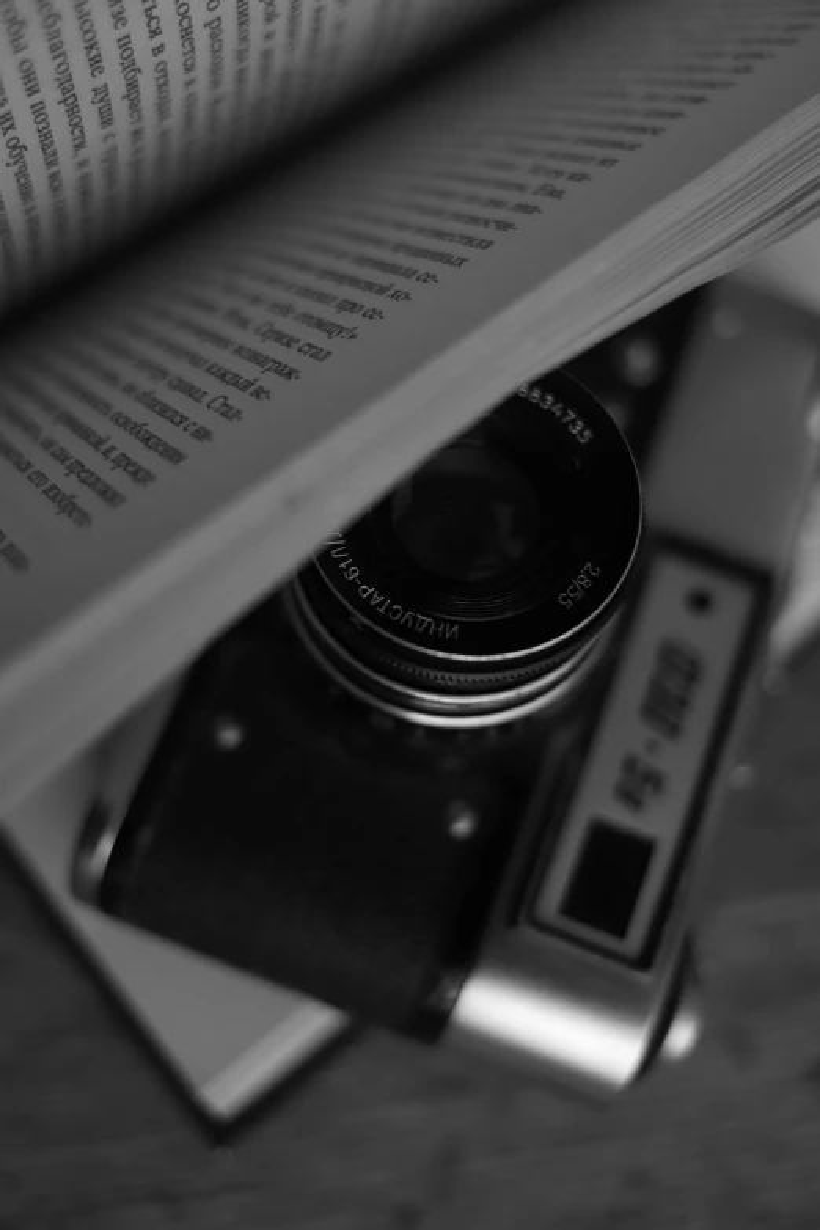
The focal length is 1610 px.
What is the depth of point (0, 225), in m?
0.219
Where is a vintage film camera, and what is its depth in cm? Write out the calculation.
Position in the image: (464, 751)
Endpoints: (269, 977), (797, 393)
Size in pixels = sqrt((797 - 269)^2 + (977 - 393)^2) = 787 px
Physical size ≈ 11.4 cm
Distance = focal length * physical size / size in pixels = 1610 * 11.4 / 787 = 23.3 cm
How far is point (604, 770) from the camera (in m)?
0.231
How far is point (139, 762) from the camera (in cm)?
23.7
